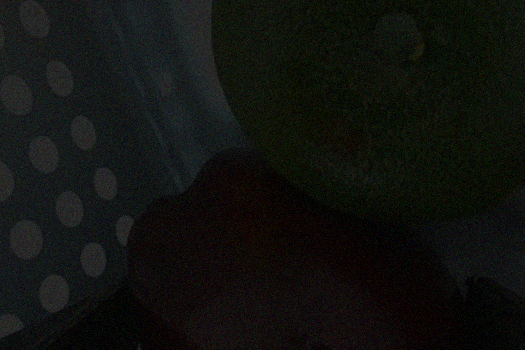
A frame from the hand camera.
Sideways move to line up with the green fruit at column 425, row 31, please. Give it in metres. 0.019 m right
